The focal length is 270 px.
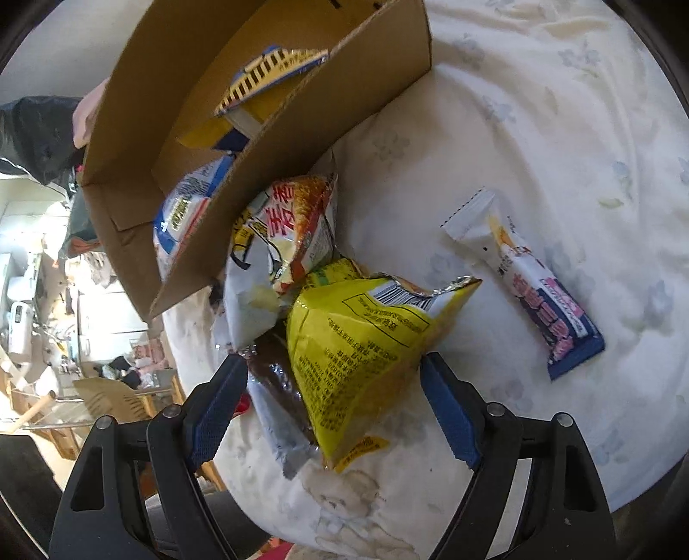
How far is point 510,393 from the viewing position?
0.315 feet

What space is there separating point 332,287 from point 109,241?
23.3cm

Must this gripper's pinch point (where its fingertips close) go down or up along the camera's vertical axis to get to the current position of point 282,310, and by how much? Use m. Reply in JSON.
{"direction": "up", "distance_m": 0.023}

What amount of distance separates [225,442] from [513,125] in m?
0.394

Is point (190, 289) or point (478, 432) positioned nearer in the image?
point (478, 432)

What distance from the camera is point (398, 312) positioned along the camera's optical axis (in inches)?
3.53

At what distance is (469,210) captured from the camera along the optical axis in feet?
0.362

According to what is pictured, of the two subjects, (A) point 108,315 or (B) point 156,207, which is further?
(A) point 108,315

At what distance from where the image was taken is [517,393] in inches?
3.69

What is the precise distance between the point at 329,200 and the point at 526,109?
117 mm

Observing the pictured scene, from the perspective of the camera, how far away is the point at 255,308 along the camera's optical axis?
0.142 m

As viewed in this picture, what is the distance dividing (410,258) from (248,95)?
10.9 centimetres

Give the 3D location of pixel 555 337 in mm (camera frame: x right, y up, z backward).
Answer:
(87, -20, -75)

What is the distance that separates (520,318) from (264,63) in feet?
0.512

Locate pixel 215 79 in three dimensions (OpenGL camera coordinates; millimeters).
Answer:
(-115, 201, -180)

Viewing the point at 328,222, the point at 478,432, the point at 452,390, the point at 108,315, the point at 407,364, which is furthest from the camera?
the point at 108,315

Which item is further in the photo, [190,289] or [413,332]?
[190,289]

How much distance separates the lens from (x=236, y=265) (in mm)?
138

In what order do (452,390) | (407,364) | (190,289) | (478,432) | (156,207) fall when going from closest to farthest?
(478,432), (452,390), (407,364), (190,289), (156,207)

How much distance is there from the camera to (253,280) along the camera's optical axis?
13.9cm

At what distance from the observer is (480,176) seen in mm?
107

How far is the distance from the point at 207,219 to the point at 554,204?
168mm

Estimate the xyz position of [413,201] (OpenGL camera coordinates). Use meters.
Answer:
(0.042, 0.045, -0.131)

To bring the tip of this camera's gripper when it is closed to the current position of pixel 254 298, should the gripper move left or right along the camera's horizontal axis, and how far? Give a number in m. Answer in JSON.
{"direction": "left", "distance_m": 0.044}

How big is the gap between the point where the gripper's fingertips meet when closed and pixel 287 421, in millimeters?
49

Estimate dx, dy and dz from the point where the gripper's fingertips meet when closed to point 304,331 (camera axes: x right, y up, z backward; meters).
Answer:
(-0.012, 0.019, 0.028)

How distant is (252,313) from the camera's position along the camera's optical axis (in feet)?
0.465
